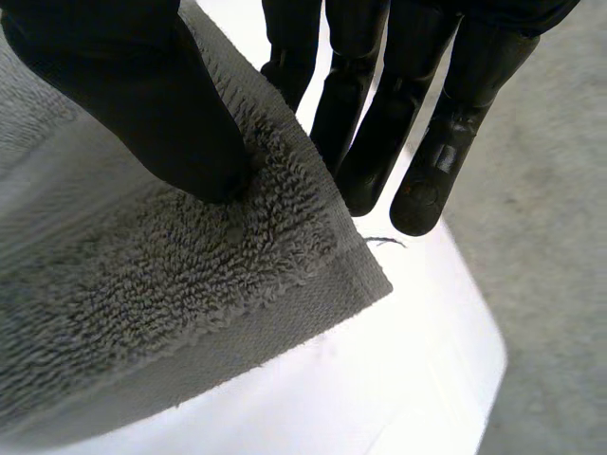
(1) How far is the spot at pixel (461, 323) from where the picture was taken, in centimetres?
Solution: The spot at pixel (461, 323) sits about 54.2 centimetres away.
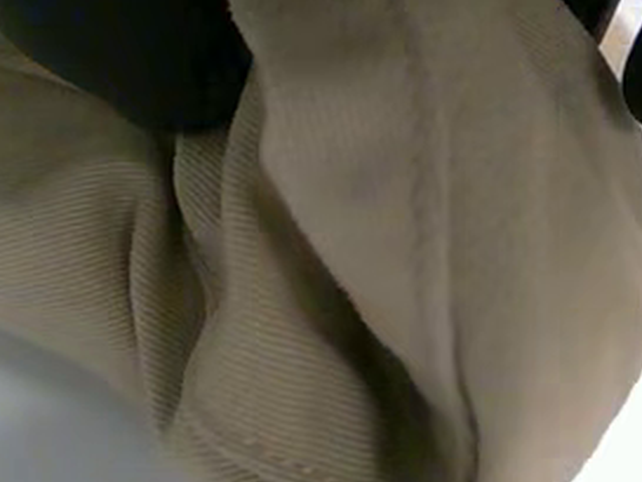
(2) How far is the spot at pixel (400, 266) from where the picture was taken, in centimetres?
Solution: The spot at pixel (400, 266) sits about 8.8 centimetres away.
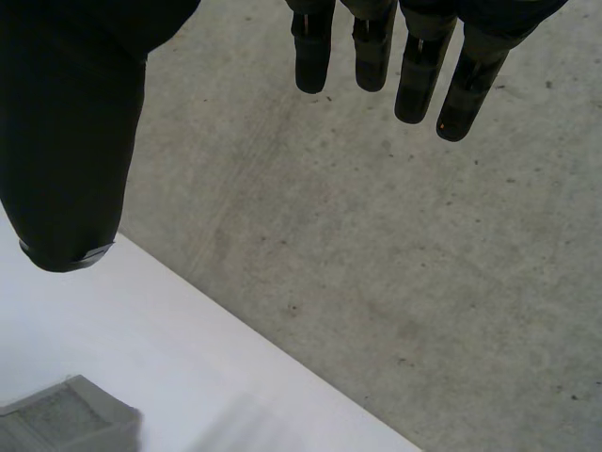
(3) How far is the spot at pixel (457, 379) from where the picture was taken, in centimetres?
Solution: The spot at pixel (457, 379) sits about 59.3 centimetres away.
